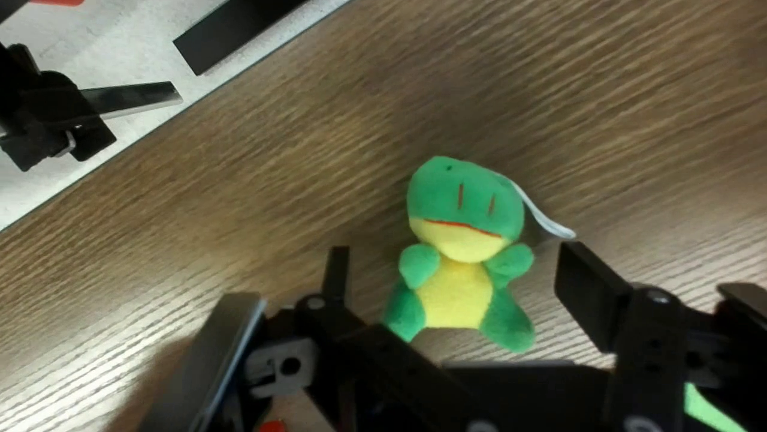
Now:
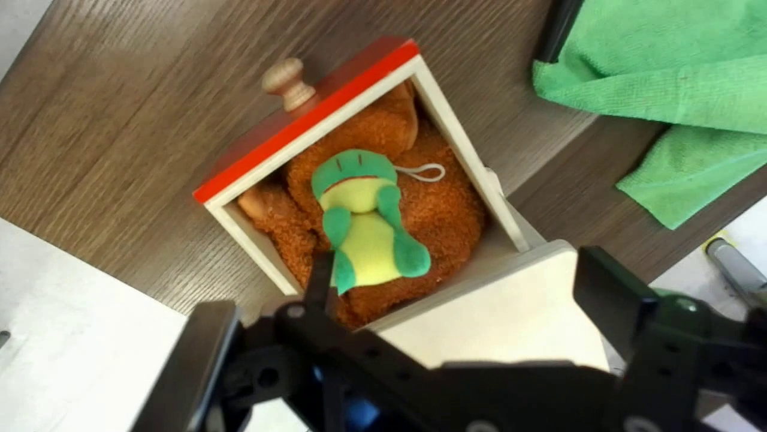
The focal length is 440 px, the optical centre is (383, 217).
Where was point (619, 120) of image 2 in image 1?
out of view
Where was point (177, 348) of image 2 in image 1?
on the gripper
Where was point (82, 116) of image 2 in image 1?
out of view
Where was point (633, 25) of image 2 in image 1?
out of view
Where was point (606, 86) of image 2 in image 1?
out of view
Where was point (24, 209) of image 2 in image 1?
out of view
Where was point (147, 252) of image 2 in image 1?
out of view
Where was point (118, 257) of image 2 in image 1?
out of view
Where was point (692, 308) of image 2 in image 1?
on the gripper
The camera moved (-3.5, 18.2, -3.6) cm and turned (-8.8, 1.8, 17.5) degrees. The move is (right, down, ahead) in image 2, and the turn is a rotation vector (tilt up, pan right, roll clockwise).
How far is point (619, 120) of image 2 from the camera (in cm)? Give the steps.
Match in image 1: out of view, so can't triangulate
Depth by eye: about 29.8 cm
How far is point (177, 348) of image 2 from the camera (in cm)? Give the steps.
Match in image 1: it moves with the camera, so can't triangulate
Depth by eye: about 10.1 cm
